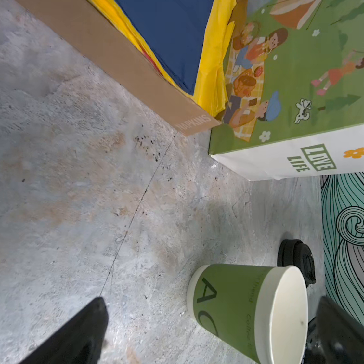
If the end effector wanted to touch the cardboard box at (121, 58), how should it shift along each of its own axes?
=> Left 7.1 cm, then up 9.2 cm, then forward 13.8 cm
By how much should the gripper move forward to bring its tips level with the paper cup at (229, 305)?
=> Approx. 7.2 cm
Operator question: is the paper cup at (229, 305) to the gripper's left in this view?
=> No
